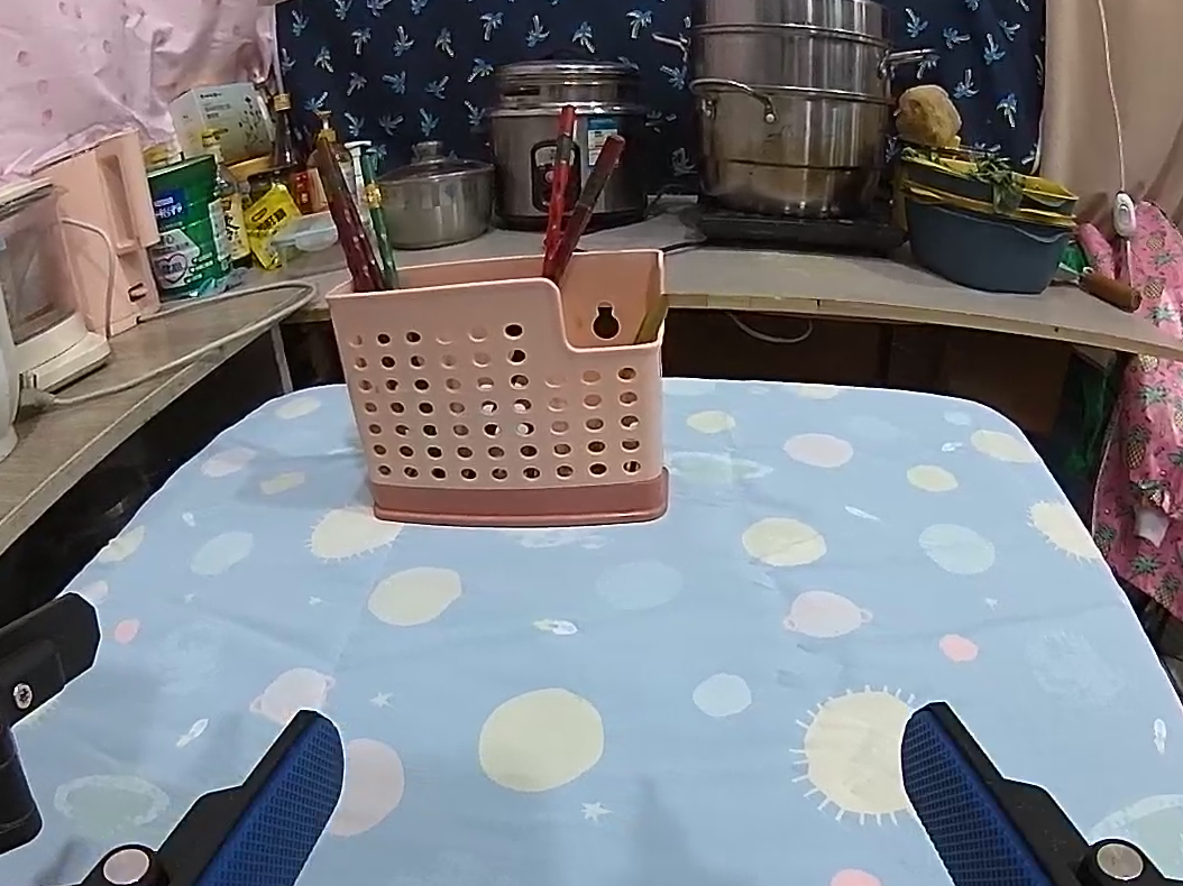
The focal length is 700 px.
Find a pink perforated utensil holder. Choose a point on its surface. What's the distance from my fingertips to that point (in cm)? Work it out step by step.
Where the fingertips would meet: pixel (629, 716), depth ≈ 12.9 cm
Pink perforated utensil holder: pixel (504, 390), depth ≈ 36.6 cm
Ahead = object depth - fingertip depth = 36.6 - 12.9 = 23.7 cm
Right of the fingertips ≈ -6.5 cm
Down from the fingertips ≈ -10.9 cm
Distance = √(ahead² + right² + down²) = √(23.7² + (-6.5)² + (-10.9)²) = 26.9 cm
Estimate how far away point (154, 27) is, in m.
0.713
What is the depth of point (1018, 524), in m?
0.386
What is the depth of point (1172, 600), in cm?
77.0
